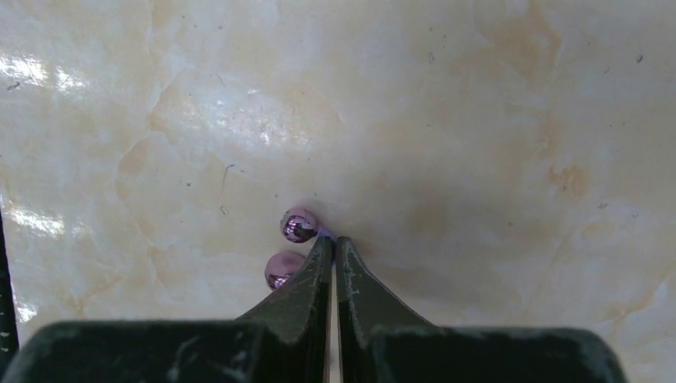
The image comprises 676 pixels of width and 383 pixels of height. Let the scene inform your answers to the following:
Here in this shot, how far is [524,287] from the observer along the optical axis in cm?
14.9

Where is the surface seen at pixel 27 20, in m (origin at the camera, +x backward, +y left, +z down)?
(-0.132, 0.103, -0.057)

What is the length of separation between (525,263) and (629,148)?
52 mm

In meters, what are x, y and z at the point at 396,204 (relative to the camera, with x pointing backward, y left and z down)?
(-0.142, -0.021, 0.005)

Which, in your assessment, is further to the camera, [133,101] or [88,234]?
[88,234]

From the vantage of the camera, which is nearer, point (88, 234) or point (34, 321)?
point (88, 234)

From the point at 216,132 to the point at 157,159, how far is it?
0.086 feet

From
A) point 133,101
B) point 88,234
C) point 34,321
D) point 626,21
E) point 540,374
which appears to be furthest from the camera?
point 34,321

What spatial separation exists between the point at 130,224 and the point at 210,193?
1.54 inches

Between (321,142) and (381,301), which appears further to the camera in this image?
(321,142)

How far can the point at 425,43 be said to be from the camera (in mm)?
120

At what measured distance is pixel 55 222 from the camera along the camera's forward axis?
0.538ft

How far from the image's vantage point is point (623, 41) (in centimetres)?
11.3

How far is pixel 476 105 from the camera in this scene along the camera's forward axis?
125 mm

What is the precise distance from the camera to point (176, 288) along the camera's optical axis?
0.170 m

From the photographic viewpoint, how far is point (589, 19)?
112 millimetres

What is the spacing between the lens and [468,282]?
15.1 cm

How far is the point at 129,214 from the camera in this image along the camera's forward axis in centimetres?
15.8

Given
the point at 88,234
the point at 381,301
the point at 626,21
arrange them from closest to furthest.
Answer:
the point at 381,301, the point at 626,21, the point at 88,234

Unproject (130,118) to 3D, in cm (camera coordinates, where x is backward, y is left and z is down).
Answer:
(-14.2, 7.4, -2.6)

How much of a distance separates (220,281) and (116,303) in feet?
0.174

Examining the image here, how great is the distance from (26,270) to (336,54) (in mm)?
166

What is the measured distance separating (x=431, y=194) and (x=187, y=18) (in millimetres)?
99
